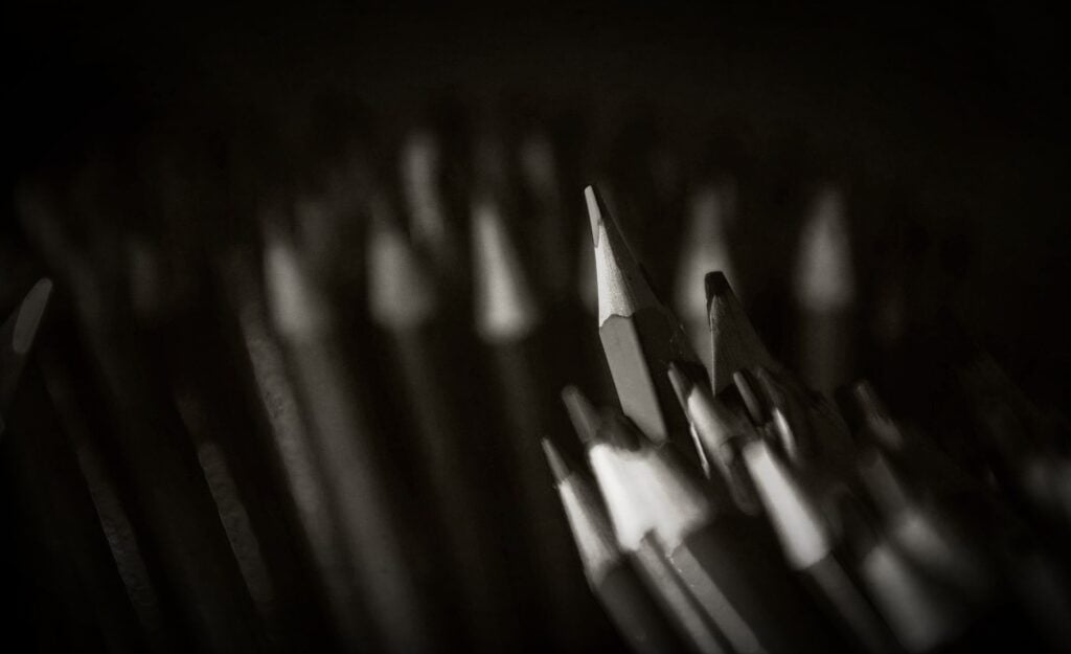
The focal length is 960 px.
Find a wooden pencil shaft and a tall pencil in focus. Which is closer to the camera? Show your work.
Wooden pencil shaft: at (298, 461), depth ≈ 15.0 cm
Tall pencil in focus: at (639, 337), depth ≈ 12.1 cm
Compare the depths: 12.1 < 15.0
Closer to the camera: tall pencil in focus
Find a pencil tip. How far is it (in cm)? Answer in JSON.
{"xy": [499, 278], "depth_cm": 15.0}
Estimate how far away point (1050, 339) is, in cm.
14.7
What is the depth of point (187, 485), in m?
0.145
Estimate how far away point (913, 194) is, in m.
0.146
